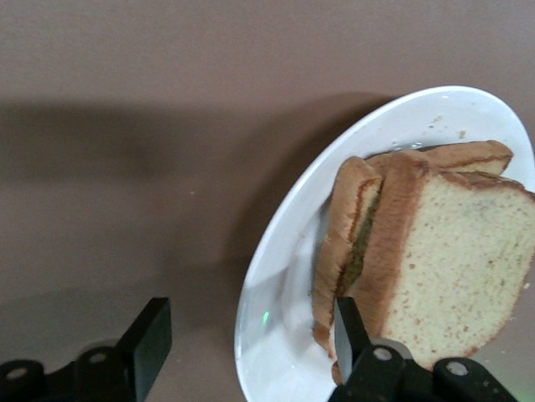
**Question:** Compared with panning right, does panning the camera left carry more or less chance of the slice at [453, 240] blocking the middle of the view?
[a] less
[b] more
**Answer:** [a] less

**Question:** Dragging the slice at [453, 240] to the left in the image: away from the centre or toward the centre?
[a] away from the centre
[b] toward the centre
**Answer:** [b] toward the centre

